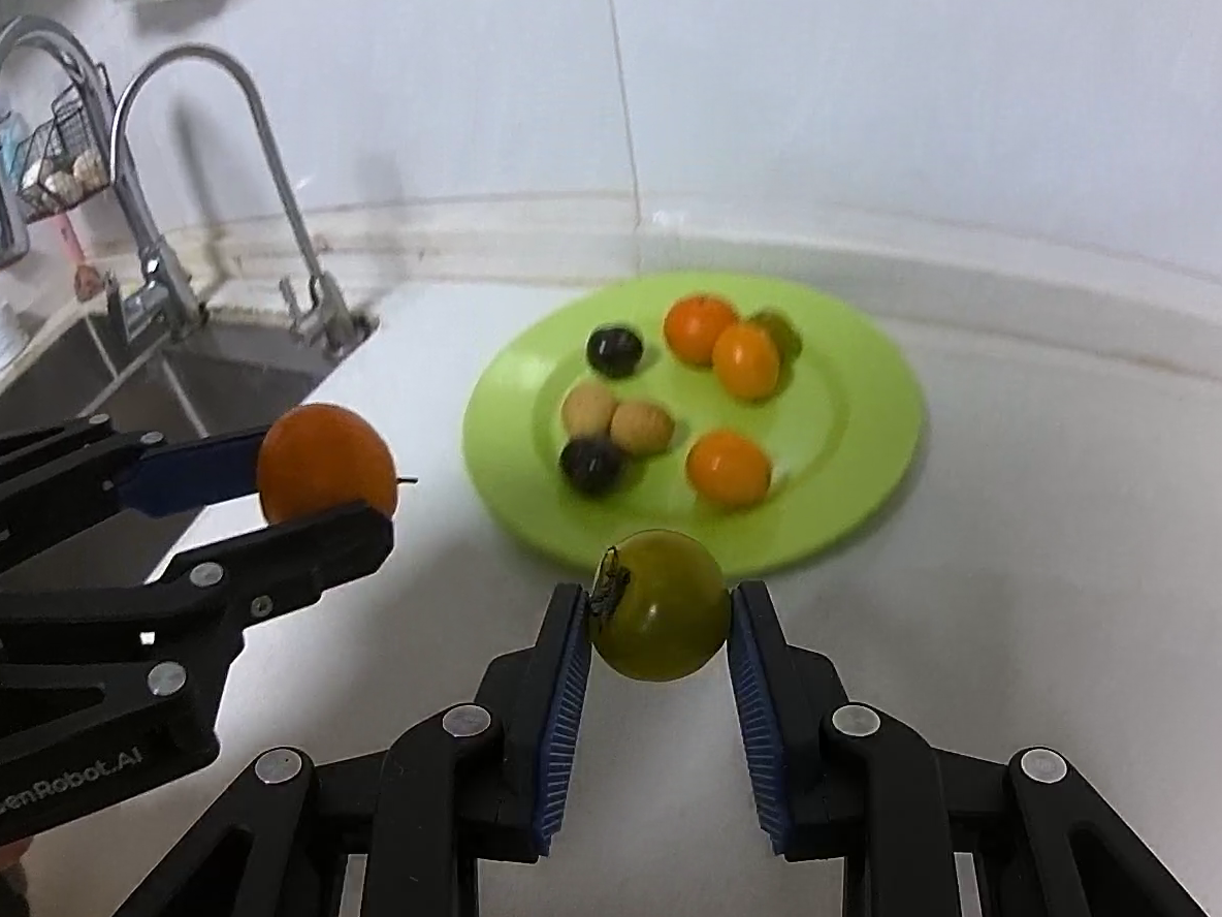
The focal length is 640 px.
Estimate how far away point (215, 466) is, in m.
0.14
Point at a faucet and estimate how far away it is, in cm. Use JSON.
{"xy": [330, 322], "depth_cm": 42.6}
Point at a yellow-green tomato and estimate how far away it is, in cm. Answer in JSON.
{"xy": [657, 621], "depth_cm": 11.0}
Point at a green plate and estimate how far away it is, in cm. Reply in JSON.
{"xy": [841, 424], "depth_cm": 28.8}
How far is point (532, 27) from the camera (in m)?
0.33
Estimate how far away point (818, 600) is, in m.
0.23
